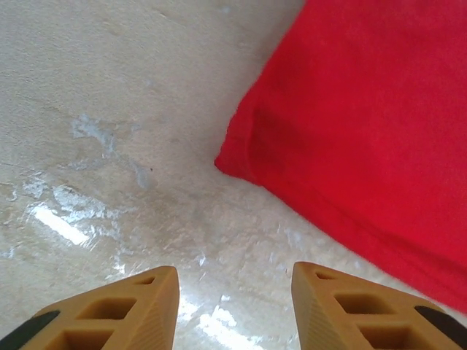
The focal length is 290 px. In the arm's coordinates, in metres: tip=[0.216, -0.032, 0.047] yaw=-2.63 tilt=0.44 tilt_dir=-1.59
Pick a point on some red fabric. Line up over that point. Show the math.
Red fabric: at (349, 127)
Where the gripper would land: (215, 243)
Offset right in the picture ~ 0.061 m
Offset up in the picture ~ 0.053 m
Picture right, in the arm's axes = (cos(yaw), sin(yaw)) = (cos(-2.63), sin(-2.63)) = (-0.872, -0.490)
Picture up, in the arm's axes = (-sin(yaw), cos(yaw)) = (0.490, -0.872)
Move = offset right * picture right + offset up * picture up = 0.061 * (-0.872, -0.490) + 0.053 * (0.490, -0.872) = (-0.027, -0.076) m
Goal = tip + move = (0.216, -0.032) + (-0.027, -0.076) = (0.189, -0.108) m
Length of the move = sqrt((-0.027)**2 + (-0.076)**2) = 0.081 m
Lined up before the move (within 0.02 m)? 0.081 >= 0.02, so no
